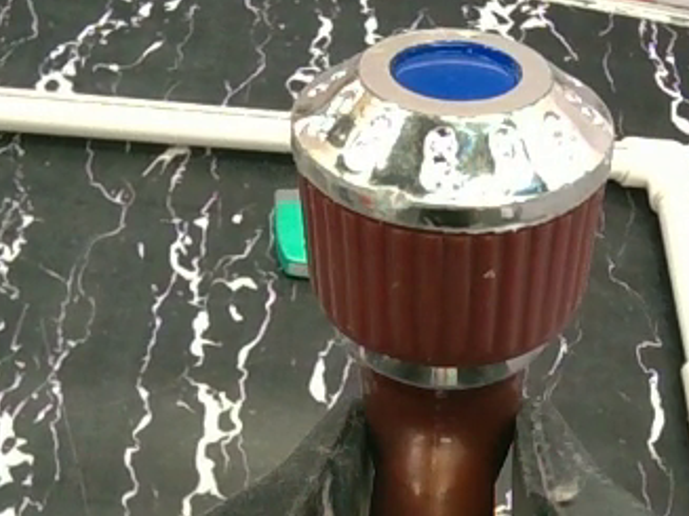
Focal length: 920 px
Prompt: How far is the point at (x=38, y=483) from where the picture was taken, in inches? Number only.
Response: 18.6

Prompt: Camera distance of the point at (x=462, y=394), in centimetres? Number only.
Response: 11.8

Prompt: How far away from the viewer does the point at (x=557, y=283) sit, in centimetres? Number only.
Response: 10.5

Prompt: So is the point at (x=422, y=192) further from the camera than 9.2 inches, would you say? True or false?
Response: false

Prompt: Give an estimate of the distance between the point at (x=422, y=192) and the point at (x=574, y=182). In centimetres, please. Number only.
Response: 1.7

